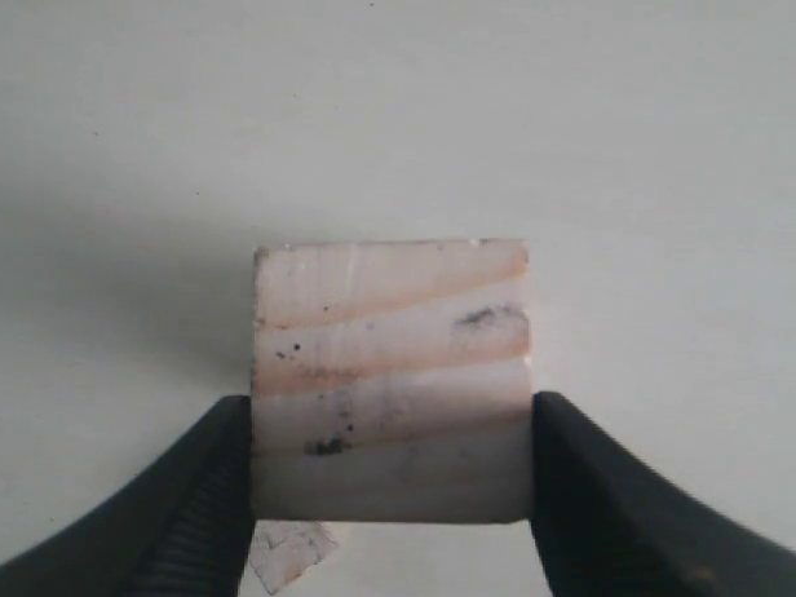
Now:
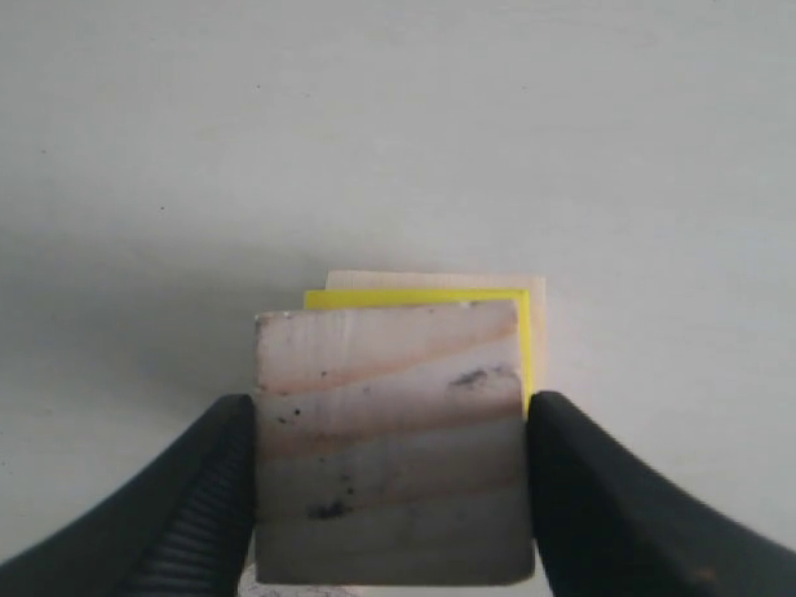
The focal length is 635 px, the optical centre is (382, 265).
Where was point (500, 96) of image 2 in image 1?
[506, 125]
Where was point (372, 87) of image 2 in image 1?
[394, 106]
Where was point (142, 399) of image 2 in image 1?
[161, 362]
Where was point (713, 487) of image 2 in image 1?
hidden
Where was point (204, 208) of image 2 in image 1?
[234, 198]
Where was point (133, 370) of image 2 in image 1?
[156, 335]
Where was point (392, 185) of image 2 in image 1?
[403, 194]
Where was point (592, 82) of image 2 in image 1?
[587, 121]
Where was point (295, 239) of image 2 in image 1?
[312, 233]
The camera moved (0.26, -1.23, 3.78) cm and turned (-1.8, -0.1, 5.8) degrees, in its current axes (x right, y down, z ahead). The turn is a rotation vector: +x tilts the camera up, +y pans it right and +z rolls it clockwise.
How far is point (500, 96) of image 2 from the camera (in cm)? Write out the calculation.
In image 1: (506, 125)
Lens distortion: small
Without the rotation = (506, 125) rotated by (1.8, 0.1, -5.8) degrees = (492, 92)
Shift in x = 492 − 500 = -8 px, too small to triangulate
Depth by eye ≈ 30.7 cm
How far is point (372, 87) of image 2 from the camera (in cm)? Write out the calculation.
In image 1: (394, 106)
Lens distortion: small
Without the rotation = (394, 106) rotated by (1.8, 0.1, -5.8) degrees = (378, 84)
Shift in x = 378 − 372 = 6 px, too small to triangulate
Depth by eye ≈ 31.6 cm
